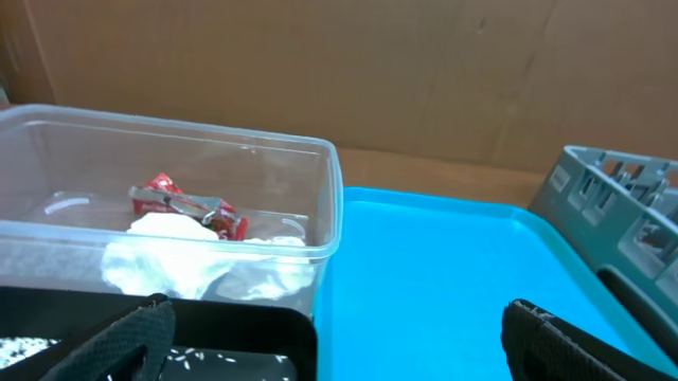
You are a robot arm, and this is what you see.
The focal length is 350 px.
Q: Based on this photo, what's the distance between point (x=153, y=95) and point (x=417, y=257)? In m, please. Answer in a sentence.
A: The segment joining point (x=153, y=95) and point (x=417, y=257) has a length of 0.506 m.
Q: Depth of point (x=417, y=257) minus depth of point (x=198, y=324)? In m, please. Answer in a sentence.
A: Taking point (x=198, y=324) as the reference, point (x=417, y=257) is farther away by 0.138 m.
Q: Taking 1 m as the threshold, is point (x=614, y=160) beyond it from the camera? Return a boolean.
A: false
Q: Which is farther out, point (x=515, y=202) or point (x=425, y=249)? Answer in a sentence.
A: Of point (x=515, y=202) and point (x=425, y=249), the one sitting further away is point (x=515, y=202).
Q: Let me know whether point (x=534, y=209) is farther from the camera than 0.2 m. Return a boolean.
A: true
